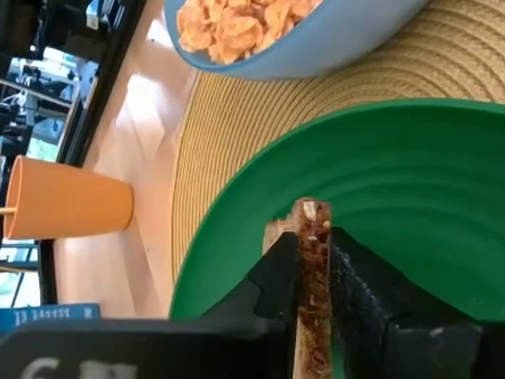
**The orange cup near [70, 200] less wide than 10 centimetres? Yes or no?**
Yes.

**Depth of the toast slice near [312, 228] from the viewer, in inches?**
Roughly 4.0 inches.

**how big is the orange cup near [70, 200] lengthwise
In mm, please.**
Roughly 122 millimetres.

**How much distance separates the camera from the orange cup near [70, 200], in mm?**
Roughly 335 millimetres.

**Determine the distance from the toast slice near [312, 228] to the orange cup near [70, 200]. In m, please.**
Roughly 0.308 metres.

